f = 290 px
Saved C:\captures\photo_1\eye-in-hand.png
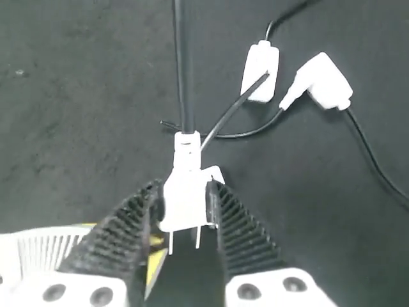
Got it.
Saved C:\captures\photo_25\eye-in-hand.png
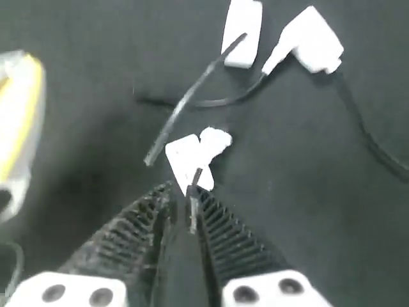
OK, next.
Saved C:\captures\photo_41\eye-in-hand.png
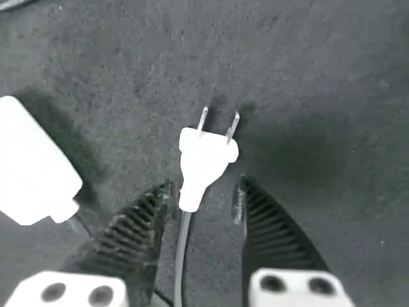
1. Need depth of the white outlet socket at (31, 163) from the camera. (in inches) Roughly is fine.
5
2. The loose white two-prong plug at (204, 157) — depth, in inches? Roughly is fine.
5
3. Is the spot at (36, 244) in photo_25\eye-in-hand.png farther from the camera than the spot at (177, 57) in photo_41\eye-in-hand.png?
Yes.
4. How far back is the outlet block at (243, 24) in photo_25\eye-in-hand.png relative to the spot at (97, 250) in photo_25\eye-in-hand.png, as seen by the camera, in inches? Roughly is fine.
6
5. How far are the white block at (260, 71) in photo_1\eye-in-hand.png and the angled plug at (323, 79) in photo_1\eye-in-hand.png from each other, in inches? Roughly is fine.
2
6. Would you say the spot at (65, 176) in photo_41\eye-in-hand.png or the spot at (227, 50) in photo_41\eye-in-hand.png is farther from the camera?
spot at (65, 176) in photo_41\eye-in-hand.png
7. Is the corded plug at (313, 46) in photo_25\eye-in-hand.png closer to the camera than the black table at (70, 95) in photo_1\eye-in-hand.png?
Yes.
